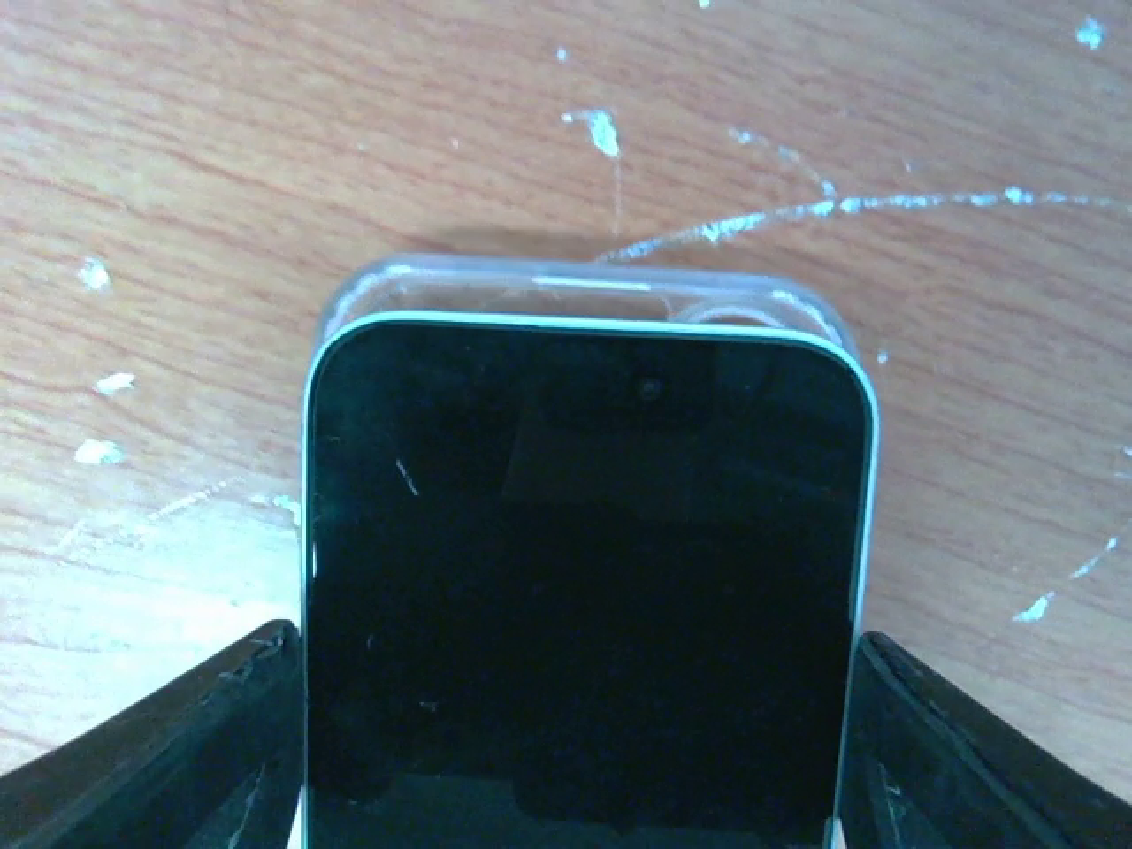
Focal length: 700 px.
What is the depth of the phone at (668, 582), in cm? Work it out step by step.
Physical size ≈ 7.5 cm
Opposite edges: (305, 579), (864, 584)
Apparent size = √((864 - 305)² + (584 - 579)²) = 559 px
Depth = focal length · physical size / apparent size = 700 · 7.5 / 559 = 9.4 cm
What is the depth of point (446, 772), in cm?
9.5
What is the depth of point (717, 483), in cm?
9.0
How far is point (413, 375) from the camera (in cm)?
9.1
